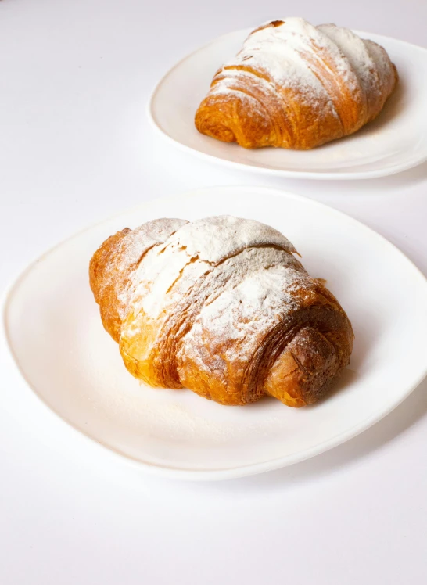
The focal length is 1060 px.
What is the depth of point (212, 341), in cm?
49.8
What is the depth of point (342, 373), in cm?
51.2
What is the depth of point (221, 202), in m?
0.612
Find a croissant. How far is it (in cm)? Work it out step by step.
Pixel: (220, 312)
Opposite edges: (91, 263), (347, 359)
Apparent size = √((347 - 91)² + (359 - 263)²) = 273 px
Actual size ≈ 13.0 cm
Distance = focal length · actual size / apparent size = 1060 · 13.0 / 273 = 50.5 cm
